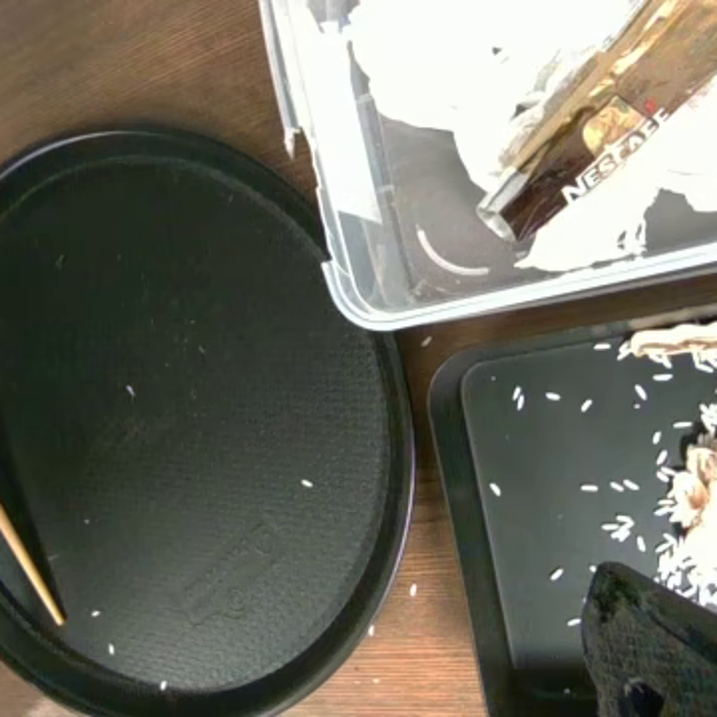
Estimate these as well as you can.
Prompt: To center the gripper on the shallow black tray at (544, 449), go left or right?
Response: Right

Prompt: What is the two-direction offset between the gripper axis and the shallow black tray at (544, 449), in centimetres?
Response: Right 12.7 centimetres, then down 9.4 centimetres

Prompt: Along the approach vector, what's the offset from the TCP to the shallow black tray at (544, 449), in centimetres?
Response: About 18.7 centimetres

